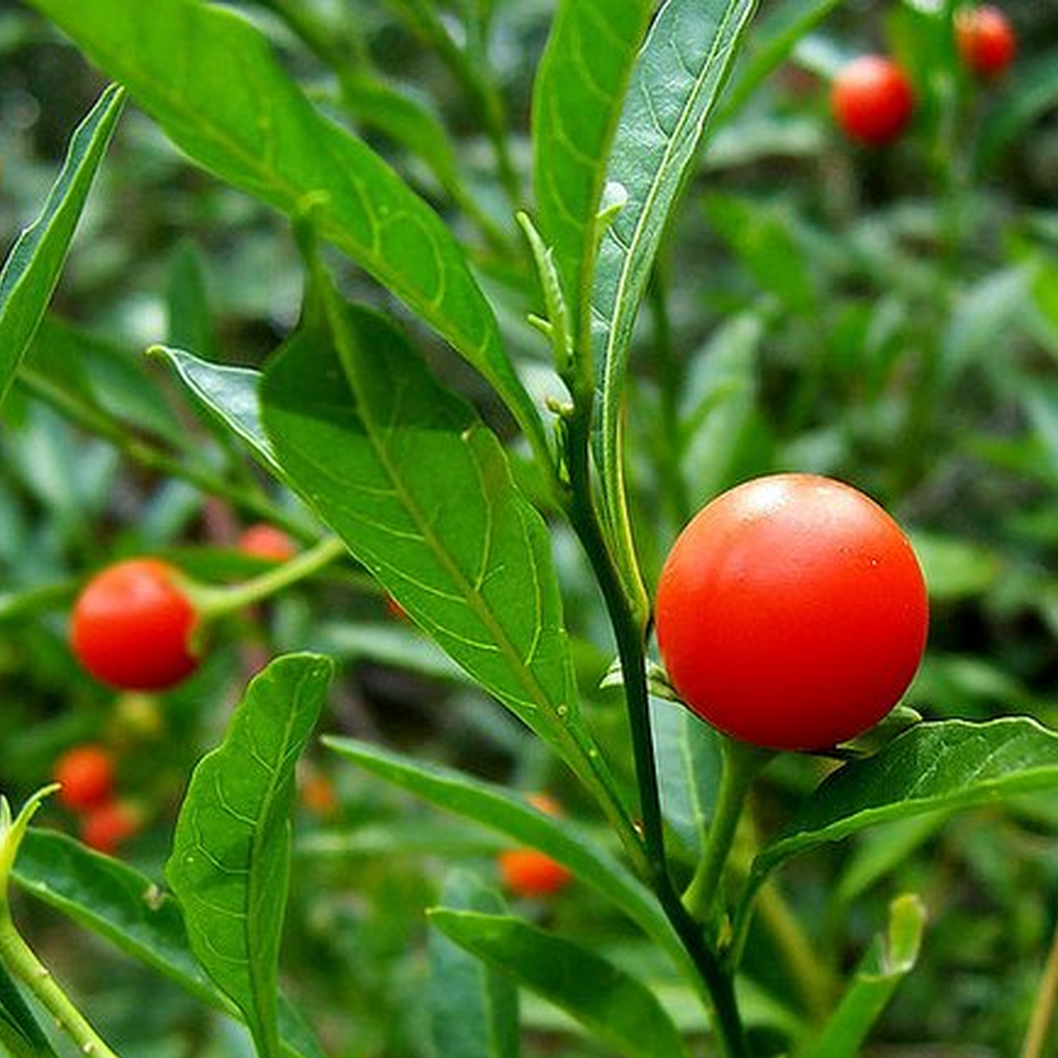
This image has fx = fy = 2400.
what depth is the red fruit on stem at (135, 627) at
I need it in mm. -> 221 mm
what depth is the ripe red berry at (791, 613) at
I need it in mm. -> 132 mm
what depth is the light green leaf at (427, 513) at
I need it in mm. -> 127 mm
